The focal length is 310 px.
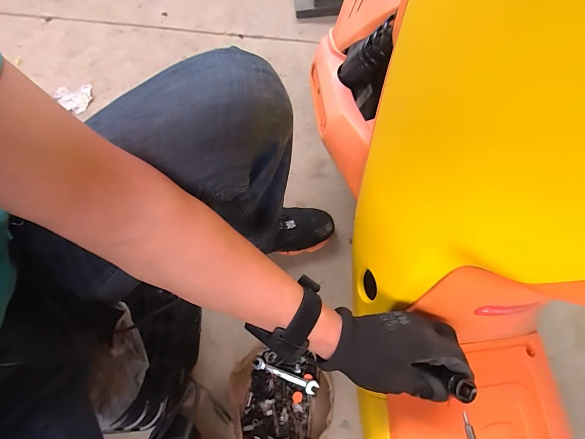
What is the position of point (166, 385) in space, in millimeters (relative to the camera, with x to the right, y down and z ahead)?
(-217, 284, 538)

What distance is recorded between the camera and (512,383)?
14.92 inches

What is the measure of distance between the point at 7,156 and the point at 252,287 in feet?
0.604

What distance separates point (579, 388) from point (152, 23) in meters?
1.391

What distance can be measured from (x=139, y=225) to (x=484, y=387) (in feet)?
1.357

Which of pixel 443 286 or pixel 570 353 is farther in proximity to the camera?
pixel 570 353

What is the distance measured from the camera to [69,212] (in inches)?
8.37

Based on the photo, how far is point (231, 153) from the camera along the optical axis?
10.26 inches

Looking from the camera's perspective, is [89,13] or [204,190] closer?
[204,190]

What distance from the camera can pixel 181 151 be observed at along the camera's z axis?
25.6 centimetres

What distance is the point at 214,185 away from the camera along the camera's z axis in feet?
0.937

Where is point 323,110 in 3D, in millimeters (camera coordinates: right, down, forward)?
(51, -179, 514)

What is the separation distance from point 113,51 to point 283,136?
945 millimetres

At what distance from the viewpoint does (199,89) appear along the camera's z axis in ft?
0.802

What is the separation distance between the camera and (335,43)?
1.695 ft

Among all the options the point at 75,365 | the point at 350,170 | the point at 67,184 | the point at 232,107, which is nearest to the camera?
the point at 67,184

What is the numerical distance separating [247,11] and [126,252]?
1.090 m

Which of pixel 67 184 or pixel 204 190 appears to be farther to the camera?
pixel 204 190

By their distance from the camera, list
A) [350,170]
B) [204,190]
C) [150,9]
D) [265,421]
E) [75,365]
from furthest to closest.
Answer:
[150,9]
[265,421]
[350,170]
[75,365]
[204,190]

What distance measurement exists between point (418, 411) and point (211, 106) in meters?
0.374

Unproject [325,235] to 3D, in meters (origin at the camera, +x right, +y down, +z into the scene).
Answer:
(0.070, 0.035, 0.661)

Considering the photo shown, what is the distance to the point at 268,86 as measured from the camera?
26.8 centimetres

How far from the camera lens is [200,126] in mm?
246
